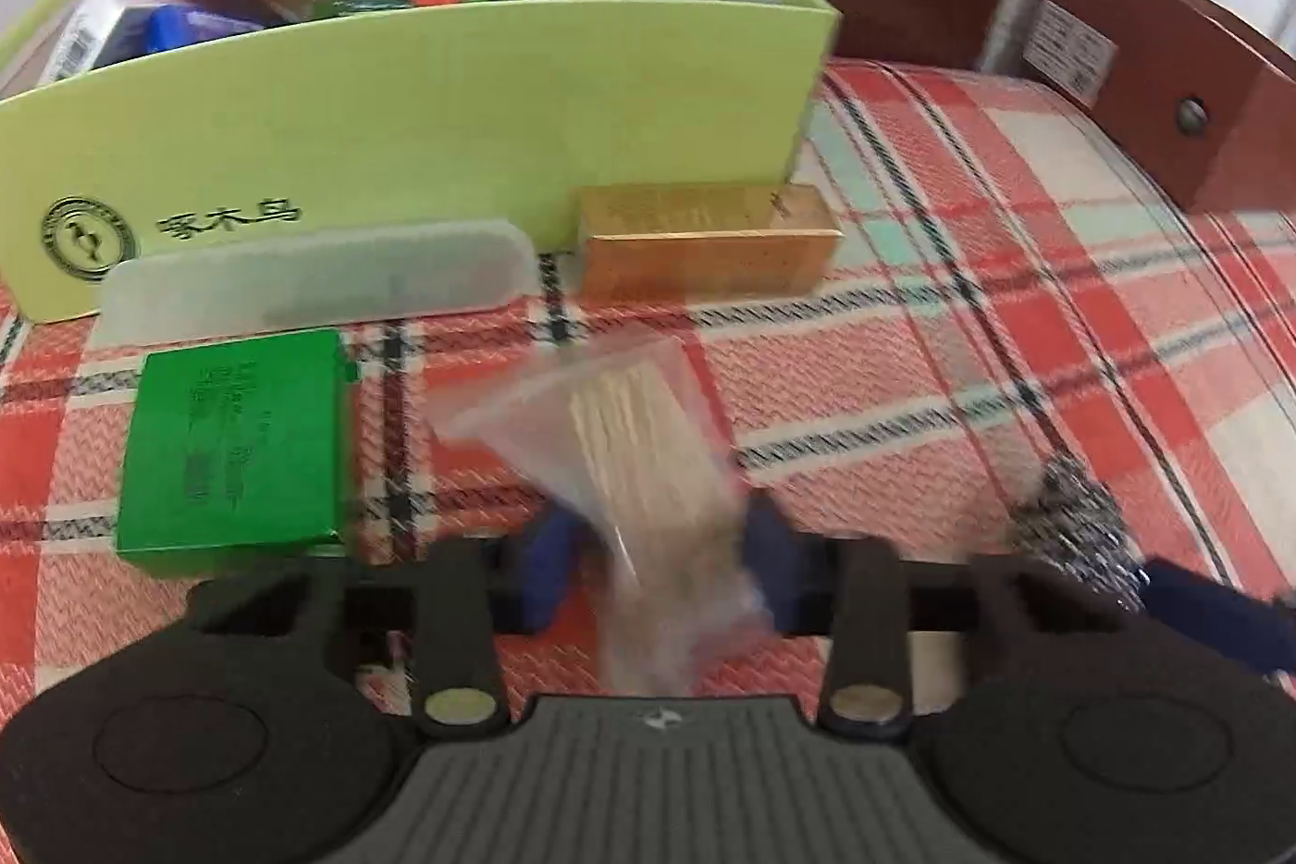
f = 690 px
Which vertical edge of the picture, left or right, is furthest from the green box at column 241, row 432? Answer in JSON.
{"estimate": "right"}

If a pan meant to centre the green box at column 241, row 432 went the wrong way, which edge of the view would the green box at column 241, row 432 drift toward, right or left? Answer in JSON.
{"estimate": "left"}

